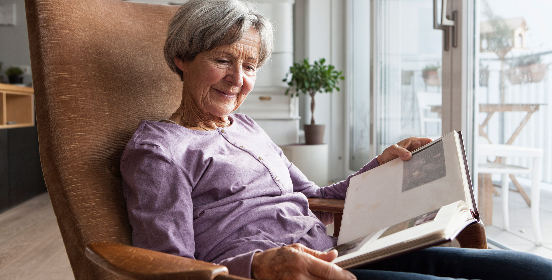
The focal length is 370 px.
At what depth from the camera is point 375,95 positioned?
2658mm

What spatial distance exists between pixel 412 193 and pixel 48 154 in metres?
0.76

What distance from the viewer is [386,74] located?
2.54 meters

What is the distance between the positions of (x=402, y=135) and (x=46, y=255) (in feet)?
7.17

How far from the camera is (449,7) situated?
164 cm

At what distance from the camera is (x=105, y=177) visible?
835 mm

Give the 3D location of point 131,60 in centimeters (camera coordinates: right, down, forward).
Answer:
(-39, -22, 100)

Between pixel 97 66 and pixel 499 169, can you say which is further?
pixel 499 169

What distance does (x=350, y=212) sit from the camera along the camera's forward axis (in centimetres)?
82

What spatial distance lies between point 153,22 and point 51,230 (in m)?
1.98

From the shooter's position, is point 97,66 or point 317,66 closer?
point 97,66

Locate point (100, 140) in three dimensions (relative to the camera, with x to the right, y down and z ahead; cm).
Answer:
(-41, 0, 87)

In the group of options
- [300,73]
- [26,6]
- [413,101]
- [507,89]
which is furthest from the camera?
[300,73]

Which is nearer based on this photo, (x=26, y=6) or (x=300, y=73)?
(x=26, y=6)

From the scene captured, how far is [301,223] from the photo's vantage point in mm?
876

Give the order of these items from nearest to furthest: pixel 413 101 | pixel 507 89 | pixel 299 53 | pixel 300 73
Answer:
1. pixel 507 89
2. pixel 413 101
3. pixel 300 73
4. pixel 299 53

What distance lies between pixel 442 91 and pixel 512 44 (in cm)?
35

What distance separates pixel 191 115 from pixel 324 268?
1.93ft

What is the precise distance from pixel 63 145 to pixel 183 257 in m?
0.40

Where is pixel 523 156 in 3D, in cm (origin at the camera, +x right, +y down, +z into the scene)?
(95, 7, 142)

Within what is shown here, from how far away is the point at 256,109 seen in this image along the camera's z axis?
10.4 ft

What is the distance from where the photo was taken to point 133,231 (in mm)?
761

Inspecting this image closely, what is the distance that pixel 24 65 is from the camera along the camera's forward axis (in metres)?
4.07
